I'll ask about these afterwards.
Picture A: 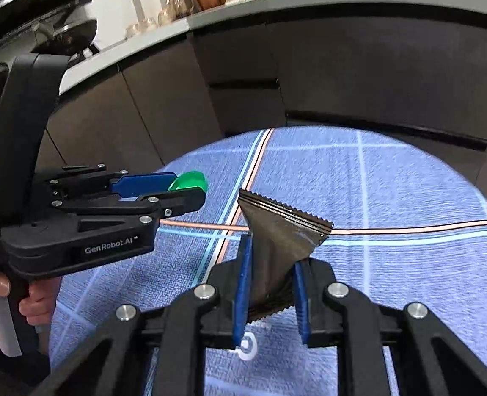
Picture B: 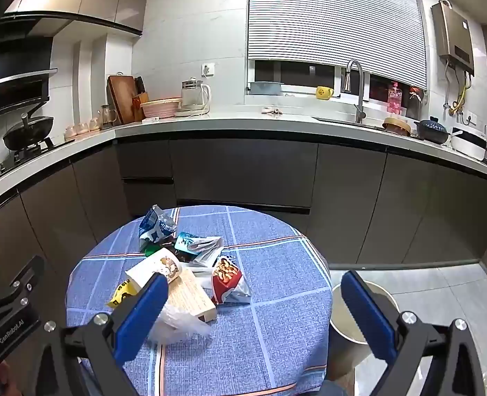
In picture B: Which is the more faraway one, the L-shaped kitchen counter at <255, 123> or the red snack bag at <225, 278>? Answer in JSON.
{"value": "L-shaped kitchen counter"}

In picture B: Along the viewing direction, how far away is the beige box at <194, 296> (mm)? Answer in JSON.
{"value_mm": 305}

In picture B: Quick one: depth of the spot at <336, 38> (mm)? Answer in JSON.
{"value_mm": 1093}

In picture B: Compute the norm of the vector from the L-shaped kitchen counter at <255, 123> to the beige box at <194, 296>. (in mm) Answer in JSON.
{"value_mm": 733}

